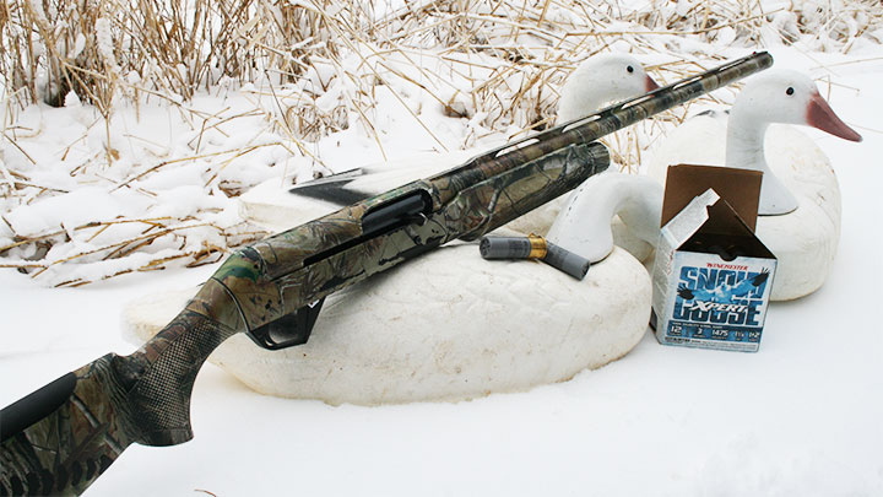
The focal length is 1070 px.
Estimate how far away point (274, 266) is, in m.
0.95
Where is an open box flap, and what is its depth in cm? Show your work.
Location: (716, 181)
Edges: (666, 187), (759, 192)
Apparent size = √((759 − 666)² + (192 − 187)²) = 93 px
Real size ≈ 10.1 cm
Depth = focal length × real size ÷ apparent size = 1070 × 10.1 ÷ 93 = 116.2 cm
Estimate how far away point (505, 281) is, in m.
1.05
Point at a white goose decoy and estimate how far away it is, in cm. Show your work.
Location: (440, 318)
Edges: (131, 333), (650, 292)
Apparent size = √((650 − 131)² + (333 − 292)²) = 521 px
Real size ≈ 50.6 cm
Depth = focal length × real size ÷ apparent size = 1070 × 50.6 ÷ 521 = 103.9 cm
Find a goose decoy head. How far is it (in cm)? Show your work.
Location: (776, 109)
Edges: (759, 212), (795, 71)
Apparent size = √((795 − 759)² + (212 − 71)²) = 146 px
Real size ≈ 16.5 cm
Depth = focal length × real size ÷ apparent size = 1070 × 16.5 ÷ 146 = 120.9 cm
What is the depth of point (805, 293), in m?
1.23
